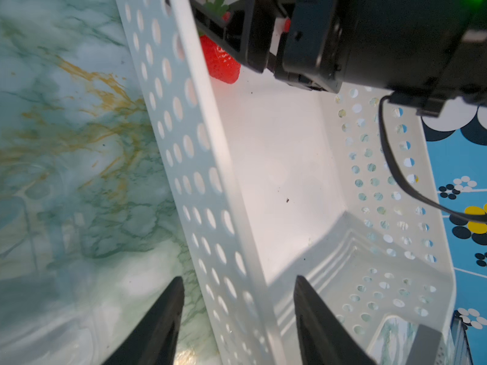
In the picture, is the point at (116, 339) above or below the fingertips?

In the picture, the point at (116, 339) is below the fingertips.

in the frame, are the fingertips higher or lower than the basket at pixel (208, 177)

The fingertips are lower in the frame.

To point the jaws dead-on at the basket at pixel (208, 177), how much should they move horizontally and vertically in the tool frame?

It's 1.0 centimetres to the left and 5.1 centimetres up.

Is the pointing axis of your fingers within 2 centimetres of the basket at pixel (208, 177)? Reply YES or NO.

NO

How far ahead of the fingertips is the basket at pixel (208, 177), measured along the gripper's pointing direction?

It's 0.7 centimetres.

